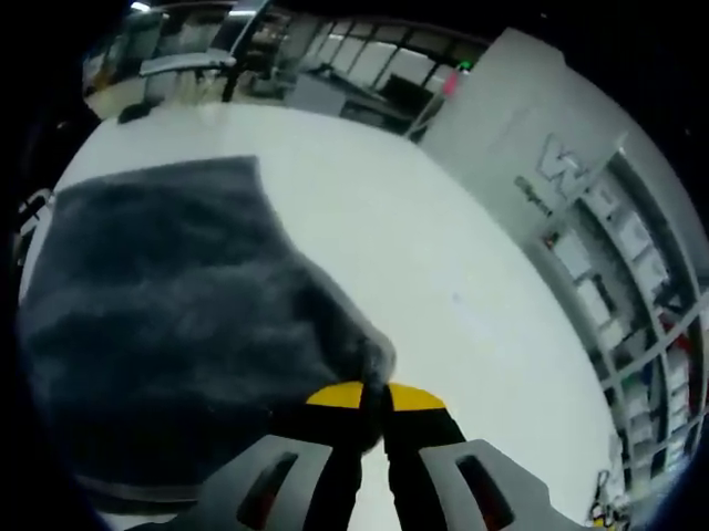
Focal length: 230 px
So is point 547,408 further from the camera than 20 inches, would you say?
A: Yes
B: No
B
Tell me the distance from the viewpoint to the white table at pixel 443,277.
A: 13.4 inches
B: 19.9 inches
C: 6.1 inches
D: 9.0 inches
A
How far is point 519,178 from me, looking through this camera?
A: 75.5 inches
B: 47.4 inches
A
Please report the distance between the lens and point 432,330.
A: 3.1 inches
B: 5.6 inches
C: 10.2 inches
C
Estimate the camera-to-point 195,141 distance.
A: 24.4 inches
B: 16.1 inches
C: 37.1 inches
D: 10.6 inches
D
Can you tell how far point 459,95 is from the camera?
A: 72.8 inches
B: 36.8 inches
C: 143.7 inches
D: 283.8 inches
A
